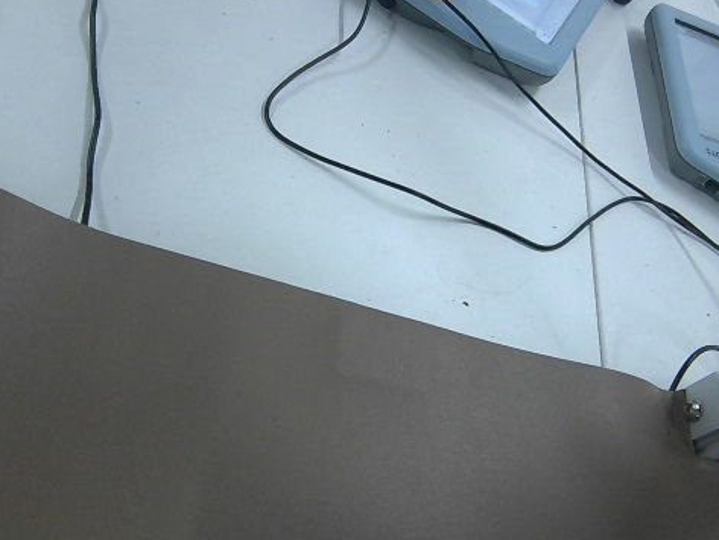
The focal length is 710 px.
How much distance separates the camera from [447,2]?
1.850 ft

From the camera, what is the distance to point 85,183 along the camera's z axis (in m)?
0.407

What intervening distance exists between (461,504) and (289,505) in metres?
0.067

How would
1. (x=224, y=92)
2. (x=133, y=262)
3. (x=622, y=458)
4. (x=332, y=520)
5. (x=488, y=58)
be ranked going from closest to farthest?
1. (x=332, y=520)
2. (x=133, y=262)
3. (x=622, y=458)
4. (x=224, y=92)
5. (x=488, y=58)

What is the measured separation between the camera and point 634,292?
51.1cm

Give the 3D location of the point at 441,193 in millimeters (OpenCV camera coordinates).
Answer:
(58, -53, 497)

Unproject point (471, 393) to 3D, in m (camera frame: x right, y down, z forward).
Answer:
(0.047, 0.051, 0.293)

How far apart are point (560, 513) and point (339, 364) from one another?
0.105m

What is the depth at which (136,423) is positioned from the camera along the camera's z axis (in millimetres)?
242

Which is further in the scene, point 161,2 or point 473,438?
point 161,2

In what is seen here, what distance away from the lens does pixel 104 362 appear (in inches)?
9.82

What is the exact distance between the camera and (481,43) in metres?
0.562

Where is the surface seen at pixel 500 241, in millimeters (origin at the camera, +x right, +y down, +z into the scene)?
(99, -20, 493)

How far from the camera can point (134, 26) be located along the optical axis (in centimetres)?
48.2

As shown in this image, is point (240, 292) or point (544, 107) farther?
point (544, 107)

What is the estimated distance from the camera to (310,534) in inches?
9.54

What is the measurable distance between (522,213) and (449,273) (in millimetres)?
89

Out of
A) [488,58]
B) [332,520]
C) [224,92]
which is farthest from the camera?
[488,58]

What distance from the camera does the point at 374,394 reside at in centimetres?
27.8

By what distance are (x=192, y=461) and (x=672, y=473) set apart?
0.204 metres

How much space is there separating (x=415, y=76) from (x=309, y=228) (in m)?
0.182

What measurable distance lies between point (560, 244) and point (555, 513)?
267 millimetres

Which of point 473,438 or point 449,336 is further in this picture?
point 449,336
